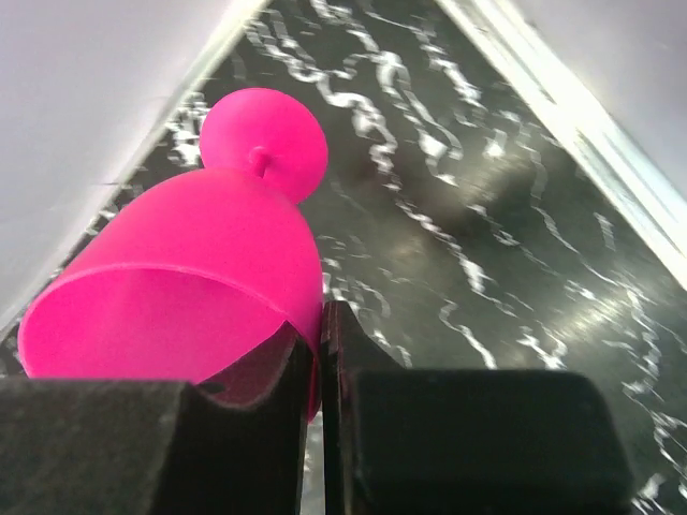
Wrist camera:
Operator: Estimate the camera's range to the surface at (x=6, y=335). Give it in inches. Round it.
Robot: ~23 in
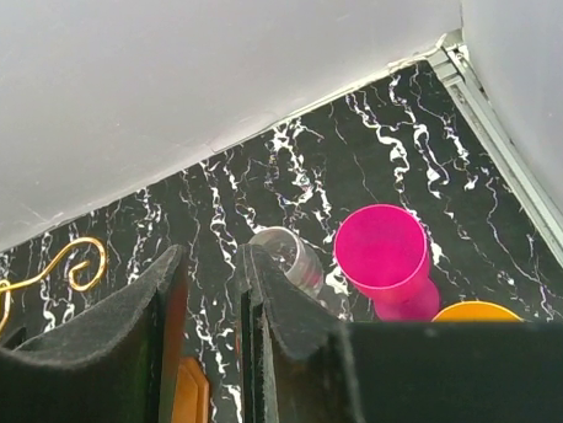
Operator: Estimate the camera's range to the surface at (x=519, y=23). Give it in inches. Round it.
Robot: ~21 in
